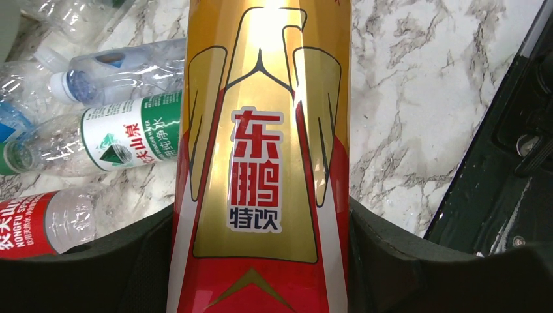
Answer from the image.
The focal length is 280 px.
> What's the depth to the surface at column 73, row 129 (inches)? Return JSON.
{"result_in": 10.2}
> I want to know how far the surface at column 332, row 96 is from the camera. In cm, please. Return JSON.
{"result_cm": 9.1}
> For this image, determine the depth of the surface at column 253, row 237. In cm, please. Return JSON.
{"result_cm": 8.2}
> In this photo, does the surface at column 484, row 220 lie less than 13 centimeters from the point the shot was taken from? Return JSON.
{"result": false}
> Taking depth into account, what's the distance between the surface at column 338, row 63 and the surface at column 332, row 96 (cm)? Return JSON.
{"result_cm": 1.2}
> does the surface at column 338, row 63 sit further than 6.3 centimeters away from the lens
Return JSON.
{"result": true}
